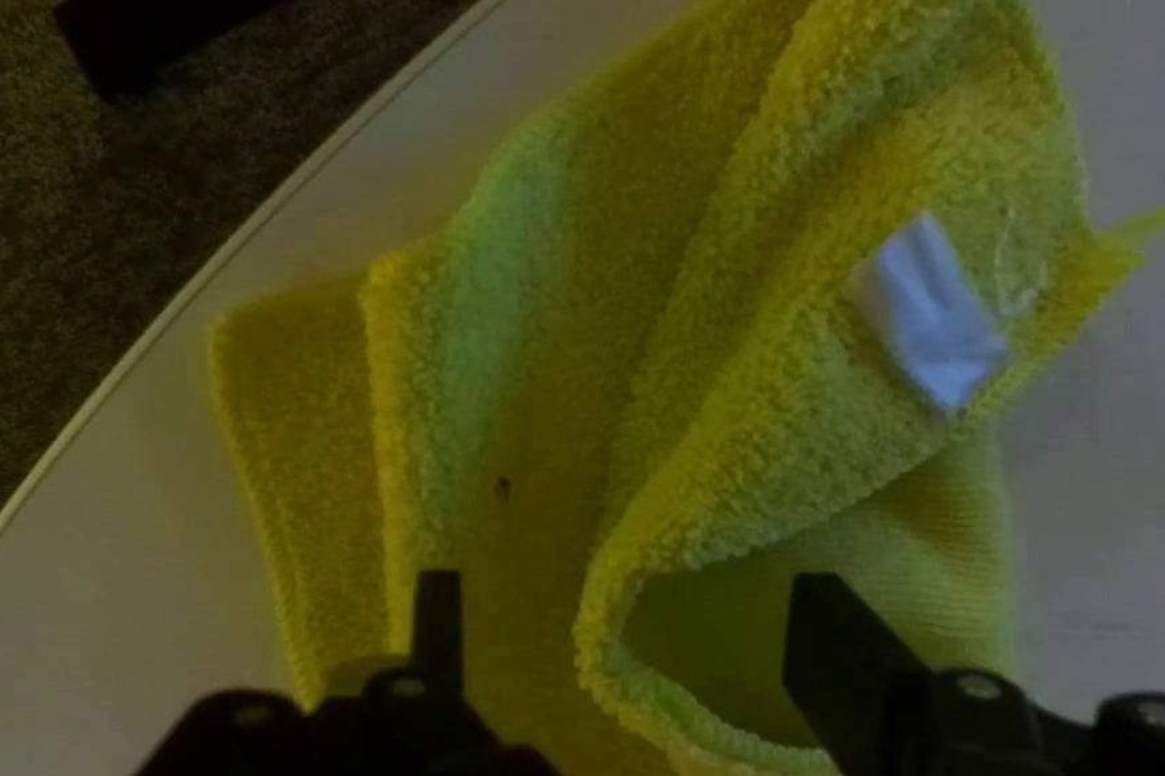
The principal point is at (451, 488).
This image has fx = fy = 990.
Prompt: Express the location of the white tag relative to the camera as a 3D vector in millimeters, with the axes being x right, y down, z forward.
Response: (75, -31, 159)

